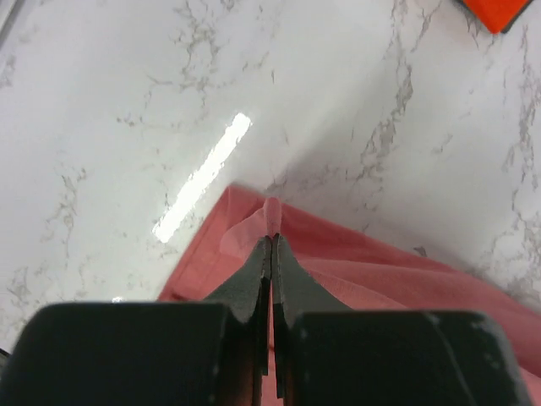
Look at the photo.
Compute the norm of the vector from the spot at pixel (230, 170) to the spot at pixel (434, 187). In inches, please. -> 6.3 inches.
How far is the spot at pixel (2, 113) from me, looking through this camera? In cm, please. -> 25.5 centimetres.
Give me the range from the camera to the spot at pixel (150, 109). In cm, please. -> 25.1 centimetres.
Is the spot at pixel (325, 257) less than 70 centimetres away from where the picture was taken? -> Yes.
